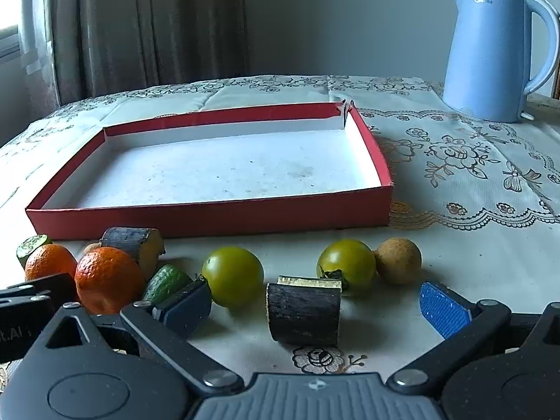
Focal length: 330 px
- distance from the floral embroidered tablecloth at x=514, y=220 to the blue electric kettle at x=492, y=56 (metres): 0.32
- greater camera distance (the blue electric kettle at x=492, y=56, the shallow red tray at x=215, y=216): blue electric kettle
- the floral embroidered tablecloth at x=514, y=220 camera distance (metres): 0.25
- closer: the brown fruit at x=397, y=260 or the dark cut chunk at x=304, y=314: dark cut chunk
